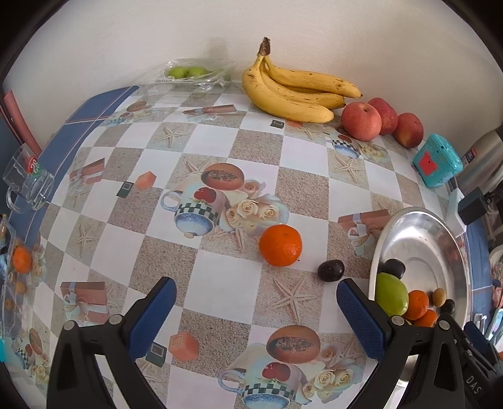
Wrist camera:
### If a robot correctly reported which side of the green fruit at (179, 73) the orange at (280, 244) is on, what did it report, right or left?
right

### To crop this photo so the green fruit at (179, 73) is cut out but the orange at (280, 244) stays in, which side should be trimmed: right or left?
left

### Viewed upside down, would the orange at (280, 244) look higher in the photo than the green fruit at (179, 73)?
yes

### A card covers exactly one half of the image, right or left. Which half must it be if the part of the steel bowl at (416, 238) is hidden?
right

